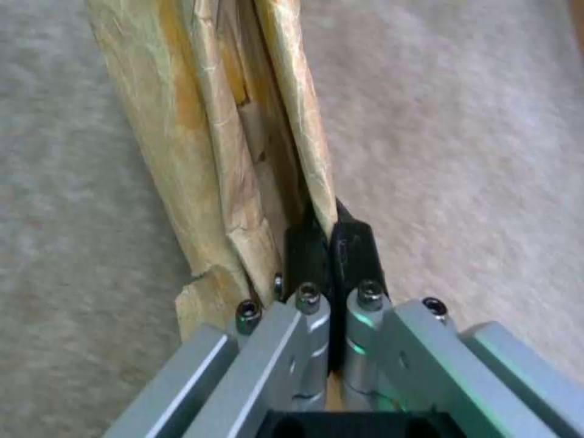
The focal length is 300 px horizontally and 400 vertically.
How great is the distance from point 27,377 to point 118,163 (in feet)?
0.229

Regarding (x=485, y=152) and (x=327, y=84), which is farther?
(x=485, y=152)

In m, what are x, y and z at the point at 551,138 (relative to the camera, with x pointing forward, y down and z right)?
(0.360, -0.074, 0.314)

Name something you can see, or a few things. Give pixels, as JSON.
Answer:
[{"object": "paper bag", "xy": [207, 146]}]

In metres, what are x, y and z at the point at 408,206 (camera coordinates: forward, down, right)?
(0.217, -0.007, 0.085)

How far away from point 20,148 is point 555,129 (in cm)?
51.0

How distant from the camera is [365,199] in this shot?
0.199 meters

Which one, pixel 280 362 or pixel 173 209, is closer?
pixel 280 362

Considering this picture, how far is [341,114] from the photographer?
206 mm

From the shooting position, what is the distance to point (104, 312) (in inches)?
4.76

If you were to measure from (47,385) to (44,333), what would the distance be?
14 mm

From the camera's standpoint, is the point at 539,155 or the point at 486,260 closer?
the point at 486,260

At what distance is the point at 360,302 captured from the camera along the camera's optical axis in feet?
0.302

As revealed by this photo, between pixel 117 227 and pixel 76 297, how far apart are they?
25 millimetres

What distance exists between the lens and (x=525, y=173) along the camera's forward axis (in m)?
0.311

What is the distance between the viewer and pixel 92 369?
0.378ft

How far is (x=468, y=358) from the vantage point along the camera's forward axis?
2.64 inches

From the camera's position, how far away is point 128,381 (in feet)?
0.393
